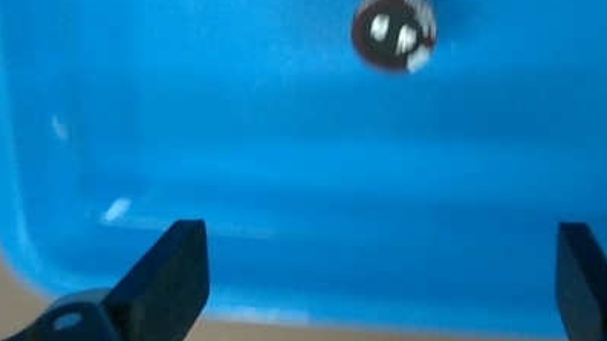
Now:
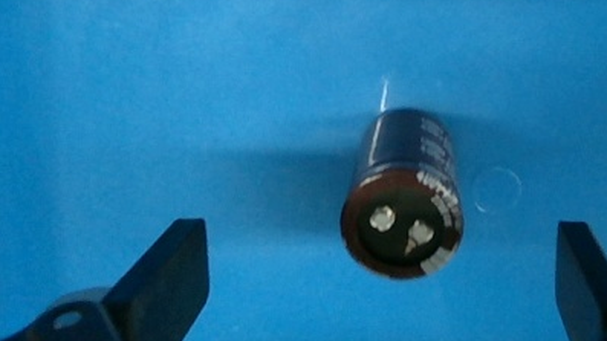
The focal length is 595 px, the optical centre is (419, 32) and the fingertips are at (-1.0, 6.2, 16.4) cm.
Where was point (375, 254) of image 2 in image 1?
[374, 54]
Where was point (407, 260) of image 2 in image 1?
[397, 57]
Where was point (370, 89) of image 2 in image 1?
out of view
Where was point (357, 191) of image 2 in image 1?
[362, 9]
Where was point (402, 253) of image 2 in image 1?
[394, 53]
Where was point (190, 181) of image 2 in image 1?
[233, 22]
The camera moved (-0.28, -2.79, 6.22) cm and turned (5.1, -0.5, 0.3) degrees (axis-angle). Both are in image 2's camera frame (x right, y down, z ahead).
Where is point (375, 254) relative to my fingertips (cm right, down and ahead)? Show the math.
In image 1: (374, 54)
Lens distortion: small
With the camera's turn undone = (374, 54) rotated by (-5.1, 0.5, -0.3) degrees = (379, 108)
Parallax in y = 108 - 254 = -146 px
Pixels from centre = 108 - 32 = 76 px
Depth = (focal length * move down - pixels from centre * move ahead) / parallax = (595 * (-2.79) - 76 * 6.22) / (-146) = (-1660.05 - 472.72) / (-146) = -2132.77 / (-146) = 14.6 cm
Right of the camera = (x - centre x) * depth / focal length = (375 - 419) * 14.6 / 595 = -1.1 cm
Down from the camera = (y - centre y) * depth / focal length = (254 - 32) * 14.6 / 595 = 5.4 cm
Offset = (right, down, depth) - fingertips = (-1.1, 5.4, 14.6) - (-1.0, 6.2, 16.4) = (-0.1, -0.8, -1.8) cm
Is that point where the fingertips would close? yes
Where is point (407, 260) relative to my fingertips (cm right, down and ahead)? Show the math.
In image 1: (397, 57)
Lens distortion: small
With the camera's turn undone = (397, 57) rotated by (-5.1, 0.5, -0.3) degrees = (402, 110)
Parallax in y = 110 - 260 = -150 px
Pixels from centre = 110 - 32 = 78 px
Depth = (focal length * move down - pixels from centre * move ahead) / parallax = (595 * (-2.79) - 78 * 6.22) / (-150) = (-1660.05 - 485.16) / (-150) = -2145.21 / (-150) = 14.3 cm
Right of the camera = (x - centre x) * depth / focal length = (407 - 419) * 14.3 / 595 = -0.3 cm
Down from the camera = (y - centre y) * depth / focal length = (260 - 32) * 14.3 / 595 = 5.5 cm
Offset = (right, down, depth) - fingertips = (-0.3, 5.5, 14.3) - (-1.0, 6.2, 16.4) = (0.7, -0.7, -2.1) cm
Is that point where the fingertips would close? yes
